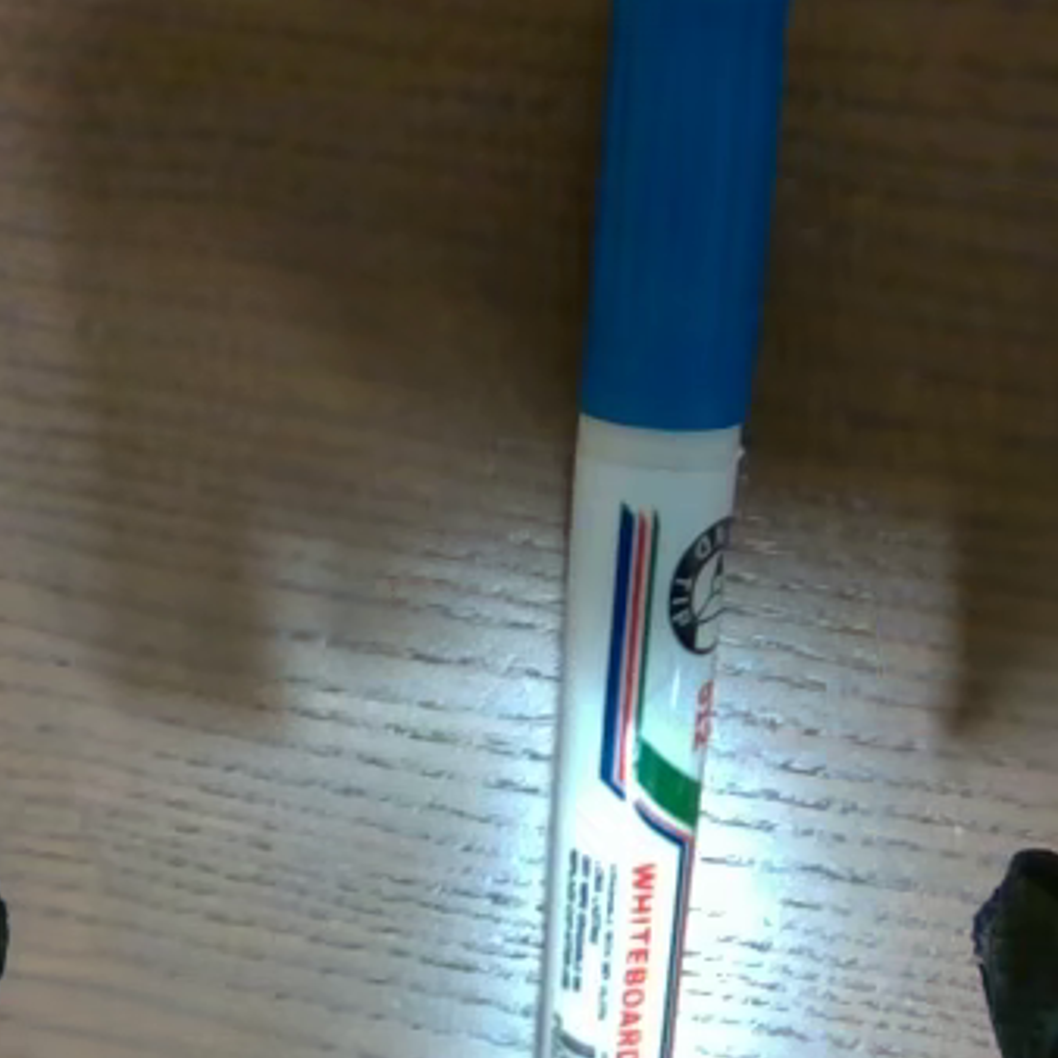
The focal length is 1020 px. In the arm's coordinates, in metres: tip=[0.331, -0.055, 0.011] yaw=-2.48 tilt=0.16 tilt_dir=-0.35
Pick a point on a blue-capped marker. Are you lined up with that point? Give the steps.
Blue-capped marker: pixel (696, 70)
Spot straight below the gripper: (493, 778)
Gap right in the picture ≈ 0.016 m
Gap up in the picture ≈ 0.073 m
Picture right, in the arm's axes = (cos(yaw), sin(yaw)) = (cos(-2.48), sin(-2.48)) = (-0.789, -0.614)
Picture up, in the arm's axes = (-sin(yaw), cos(yaw)) = (0.614, -0.789)
Move = gap right × picture right + gap up × picture up = 0.016 × (-0.789, -0.614) + 0.073 × (0.614, -0.789) = (0.032, -0.067) m
Goal = tip + move = (0.331, -0.055) + (0.032, -0.067) = (0.363, -0.122) m
Length of the move = √(0.032² + (-0.067)²) = 0.074 m
Lined up (within 0.02 m)? 0.074 ≥ 0.02, so no
